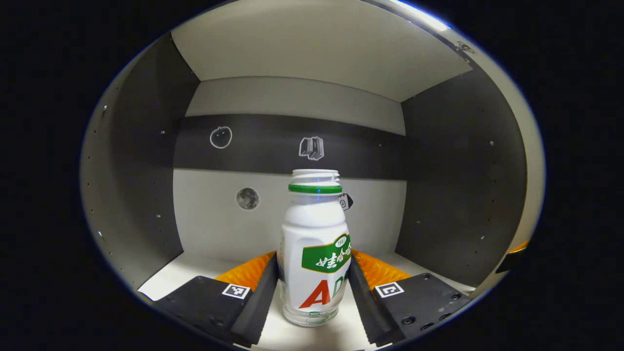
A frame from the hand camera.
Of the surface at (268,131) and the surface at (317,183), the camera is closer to the surface at (317,183).
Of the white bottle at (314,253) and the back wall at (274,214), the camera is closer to the white bottle.
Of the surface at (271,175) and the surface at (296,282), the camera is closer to the surface at (296,282).
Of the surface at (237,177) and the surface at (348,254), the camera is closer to the surface at (348,254).
